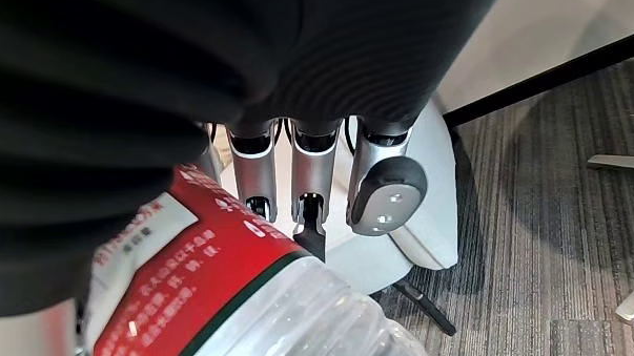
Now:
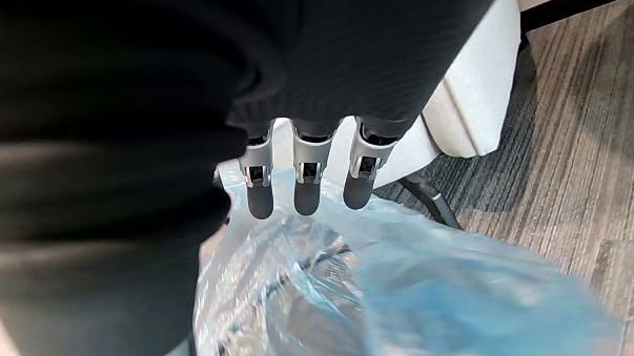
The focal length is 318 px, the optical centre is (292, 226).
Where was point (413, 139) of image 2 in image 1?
[395, 260]
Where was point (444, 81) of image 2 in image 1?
[412, 229]
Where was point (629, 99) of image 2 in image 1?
[546, 192]
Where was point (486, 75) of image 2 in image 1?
[438, 202]
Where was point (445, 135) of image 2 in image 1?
[419, 258]
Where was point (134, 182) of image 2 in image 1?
on the gripper
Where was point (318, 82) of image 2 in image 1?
on the gripper
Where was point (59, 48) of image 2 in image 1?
on the gripper
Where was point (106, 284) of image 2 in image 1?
on the gripper
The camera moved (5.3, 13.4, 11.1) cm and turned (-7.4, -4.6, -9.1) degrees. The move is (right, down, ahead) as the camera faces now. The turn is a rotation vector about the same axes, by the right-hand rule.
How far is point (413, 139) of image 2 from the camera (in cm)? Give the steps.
Match in image 1: (395, 260)
Lens distortion: small
Corrected for the turn = (395, 260) rotated by (7.4, 4.6, 9.1) degrees = (419, 238)
Shift in y = 238 - 139 = 99 px
Pixels from centre = 238 - 226 = 12 px
Depth = (focal length × move down - pixels from centre × move ahead) / shift = (318 × 13.4 - 12 × 11.1) / 99 = (4261.2 - 133.2) / 99 = 4128 / 99 = 41.7 cm
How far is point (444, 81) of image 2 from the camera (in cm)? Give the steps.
Match in image 1: (412, 229)
Lens distortion: small
Corrected for the turn = (412, 229) rotated by (7.4, 4.6, 9.1) degrees = (444, 209)
Shift in y = 209 - 81 = 128 px
Pixels from centre = 209 - 226 = -17 px
Depth = (focal length × move down - pixels from centre × move ahead) / shift = (318 × 13.4 - (-17) × 11.1) / 128 = (4261.2 - (-188.7)) / 128 = 4449.9 / 128 = 34.8 cm
